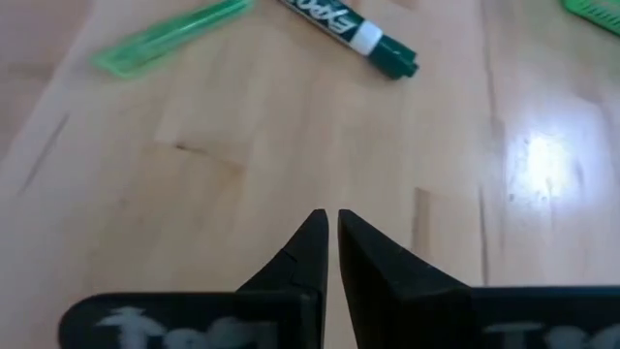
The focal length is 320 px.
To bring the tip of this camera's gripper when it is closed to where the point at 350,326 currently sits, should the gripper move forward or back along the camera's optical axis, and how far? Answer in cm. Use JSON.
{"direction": "forward", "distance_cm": 2.4}

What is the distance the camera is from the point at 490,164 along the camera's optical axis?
0.19 m

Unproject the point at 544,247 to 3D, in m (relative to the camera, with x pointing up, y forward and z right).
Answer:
(-0.044, 0.180, 0.136)

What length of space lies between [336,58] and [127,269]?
0.15m

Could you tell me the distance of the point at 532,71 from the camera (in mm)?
232

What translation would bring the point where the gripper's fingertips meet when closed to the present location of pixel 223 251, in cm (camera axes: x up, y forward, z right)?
(-1.4, 1.9, -4.5)

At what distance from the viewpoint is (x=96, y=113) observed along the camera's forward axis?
0.432ft

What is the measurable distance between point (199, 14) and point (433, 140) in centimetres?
14.2

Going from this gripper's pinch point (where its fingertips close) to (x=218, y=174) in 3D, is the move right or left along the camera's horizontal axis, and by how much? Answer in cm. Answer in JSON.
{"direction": "left", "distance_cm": 5.0}

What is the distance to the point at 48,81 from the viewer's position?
0.13 m

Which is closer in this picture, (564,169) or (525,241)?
(525,241)

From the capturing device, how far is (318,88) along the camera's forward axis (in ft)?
0.56

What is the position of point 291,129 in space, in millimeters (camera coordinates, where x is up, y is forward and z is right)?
(21, 157, -9)

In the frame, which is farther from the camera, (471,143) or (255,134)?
(471,143)

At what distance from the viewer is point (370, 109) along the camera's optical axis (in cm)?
17.6

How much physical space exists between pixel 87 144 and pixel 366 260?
0.393ft

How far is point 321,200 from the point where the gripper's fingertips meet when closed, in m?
0.04

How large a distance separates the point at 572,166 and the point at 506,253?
0.09 meters

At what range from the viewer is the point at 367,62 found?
0.19 metres

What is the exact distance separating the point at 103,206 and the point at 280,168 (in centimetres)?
7.3

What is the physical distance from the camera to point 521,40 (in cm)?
24.1

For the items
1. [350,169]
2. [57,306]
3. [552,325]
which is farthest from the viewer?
[350,169]

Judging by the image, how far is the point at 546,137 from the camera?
21.3cm

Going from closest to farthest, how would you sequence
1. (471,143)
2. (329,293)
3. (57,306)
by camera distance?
(57,306) → (329,293) → (471,143)

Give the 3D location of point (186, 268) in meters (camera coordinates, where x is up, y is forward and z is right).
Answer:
(-0.038, 0.123, -0.048)

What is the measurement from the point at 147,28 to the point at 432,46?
17.0 cm

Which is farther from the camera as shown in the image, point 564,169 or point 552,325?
point 564,169
